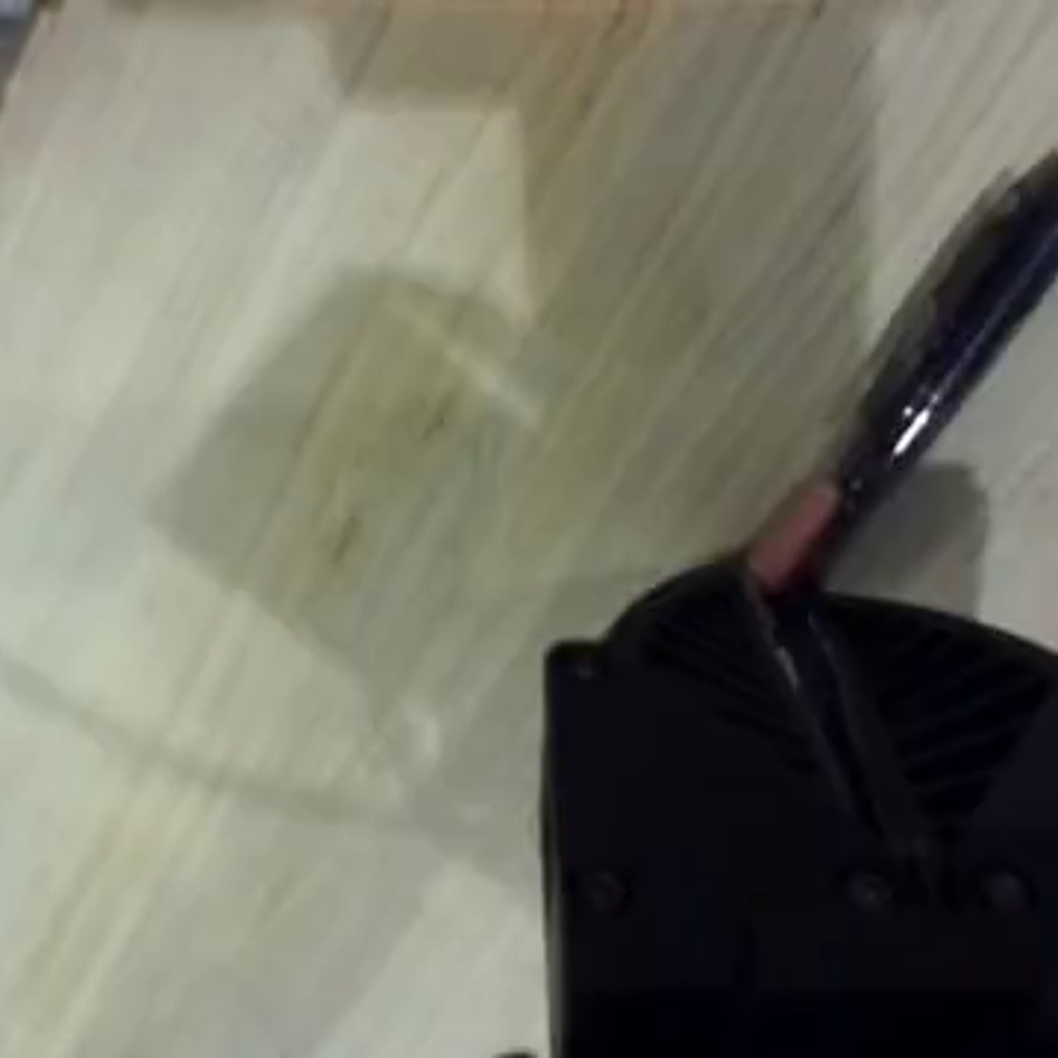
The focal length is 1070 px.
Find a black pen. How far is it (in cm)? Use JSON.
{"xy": [985, 283], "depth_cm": 18.8}
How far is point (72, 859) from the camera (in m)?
0.223
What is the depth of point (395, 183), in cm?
18.0
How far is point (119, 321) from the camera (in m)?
0.185
